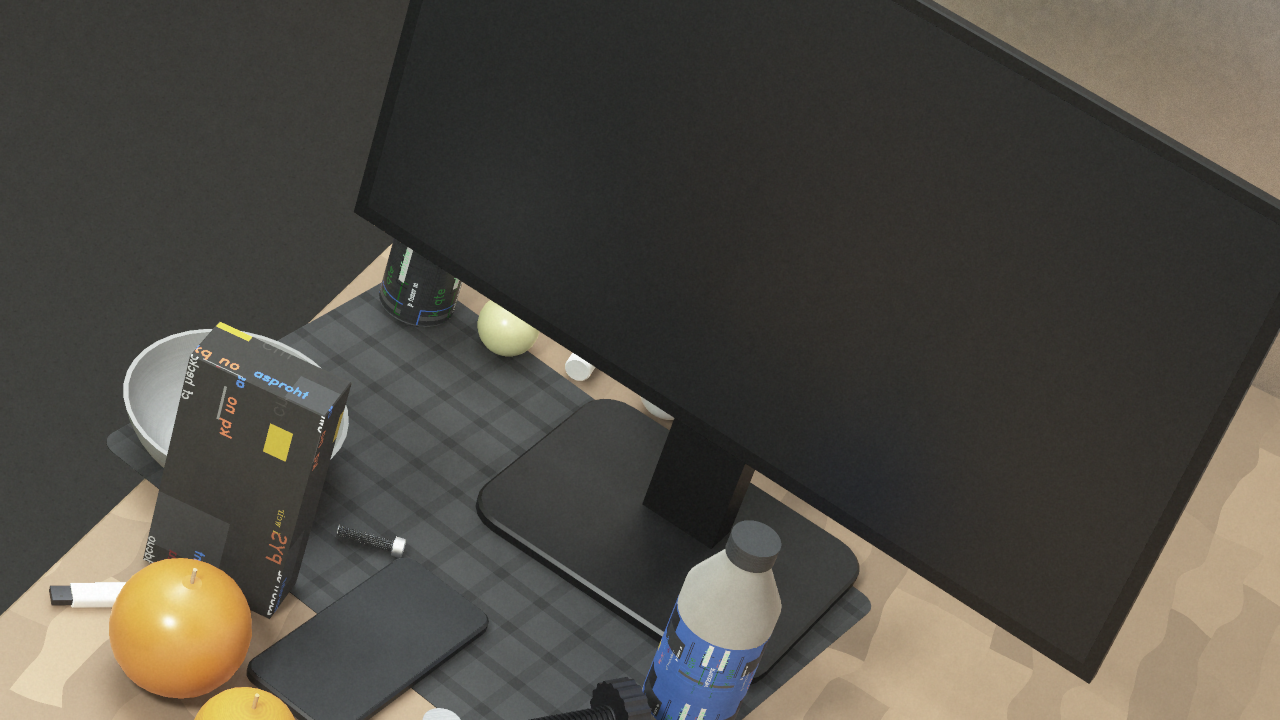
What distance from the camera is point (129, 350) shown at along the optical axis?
3.32 meters

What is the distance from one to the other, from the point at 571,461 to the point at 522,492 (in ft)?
0.17

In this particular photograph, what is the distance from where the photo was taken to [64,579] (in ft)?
5.62

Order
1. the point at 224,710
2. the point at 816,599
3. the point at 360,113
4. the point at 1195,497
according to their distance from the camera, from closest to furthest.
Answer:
the point at 224,710 → the point at 816,599 → the point at 1195,497 → the point at 360,113

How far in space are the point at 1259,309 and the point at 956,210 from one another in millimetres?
183

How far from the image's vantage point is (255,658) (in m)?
1.70

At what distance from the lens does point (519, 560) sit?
1832 millimetres

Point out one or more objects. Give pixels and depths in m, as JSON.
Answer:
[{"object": "box", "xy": [247, 463], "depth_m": 1.672}, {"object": "bolt", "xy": [373, 540], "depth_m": 1.798}]

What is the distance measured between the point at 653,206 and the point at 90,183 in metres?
1.90

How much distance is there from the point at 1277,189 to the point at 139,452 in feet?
2.79

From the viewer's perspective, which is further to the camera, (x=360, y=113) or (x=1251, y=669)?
(x=360, y=113)

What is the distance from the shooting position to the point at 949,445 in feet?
5.66

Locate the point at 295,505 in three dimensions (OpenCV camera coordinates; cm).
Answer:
(-19.9, 8.4, 167.6)

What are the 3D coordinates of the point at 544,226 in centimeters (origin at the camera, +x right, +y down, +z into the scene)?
(-6.0, -8.4, 181.9)

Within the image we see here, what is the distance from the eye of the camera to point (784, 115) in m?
1.68

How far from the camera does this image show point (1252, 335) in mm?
1582

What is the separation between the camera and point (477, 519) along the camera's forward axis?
1.85 meters
